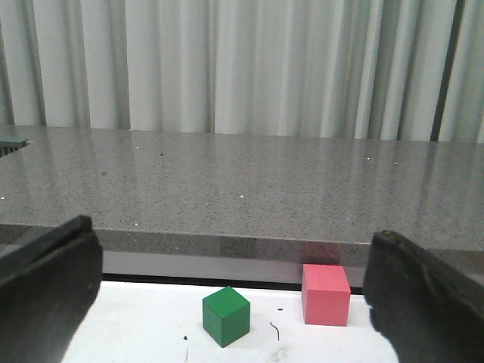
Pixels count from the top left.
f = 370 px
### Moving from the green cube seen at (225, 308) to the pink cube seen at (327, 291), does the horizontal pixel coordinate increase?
Yes

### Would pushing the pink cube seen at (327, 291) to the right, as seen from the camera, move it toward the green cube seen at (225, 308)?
No

